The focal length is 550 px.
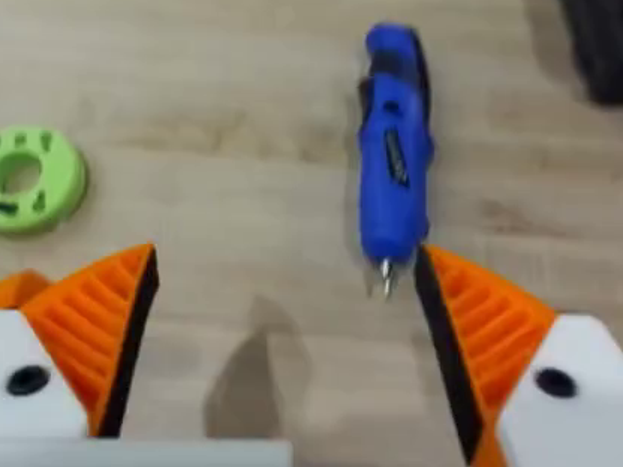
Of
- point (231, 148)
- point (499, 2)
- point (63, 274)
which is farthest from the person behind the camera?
point (499, 2)

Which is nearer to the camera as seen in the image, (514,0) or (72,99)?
(72,99)

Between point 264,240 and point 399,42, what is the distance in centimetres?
19.0

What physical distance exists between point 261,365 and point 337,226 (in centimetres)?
11.6

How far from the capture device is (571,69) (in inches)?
18.79

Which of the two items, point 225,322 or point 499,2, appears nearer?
point 225,322

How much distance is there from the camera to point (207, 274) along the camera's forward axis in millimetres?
393

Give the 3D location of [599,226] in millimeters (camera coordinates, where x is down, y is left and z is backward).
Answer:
(-5, -216, -423)

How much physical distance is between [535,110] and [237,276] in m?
0.280

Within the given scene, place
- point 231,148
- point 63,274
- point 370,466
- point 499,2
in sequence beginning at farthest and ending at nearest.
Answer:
point 499,2
point 231,148
point 63,274
point 370,466

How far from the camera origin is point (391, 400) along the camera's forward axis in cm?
36.9

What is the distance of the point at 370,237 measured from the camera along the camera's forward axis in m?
0.372

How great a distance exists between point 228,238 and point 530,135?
10.09 inches

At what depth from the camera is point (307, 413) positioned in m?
0.364

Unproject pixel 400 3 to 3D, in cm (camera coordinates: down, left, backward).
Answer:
(-20.8, -8.0, -49.9)

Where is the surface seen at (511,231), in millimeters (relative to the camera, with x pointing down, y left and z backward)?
(-2, -149, -418)

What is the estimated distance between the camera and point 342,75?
0.465 metres

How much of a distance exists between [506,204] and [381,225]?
0.385ft

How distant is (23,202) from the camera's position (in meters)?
0.382

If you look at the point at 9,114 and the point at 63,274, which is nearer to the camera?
the point at 63,274

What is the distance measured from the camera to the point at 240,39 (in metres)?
0.474

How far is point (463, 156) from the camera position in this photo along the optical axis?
44.0 cm

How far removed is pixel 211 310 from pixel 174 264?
0.147ft
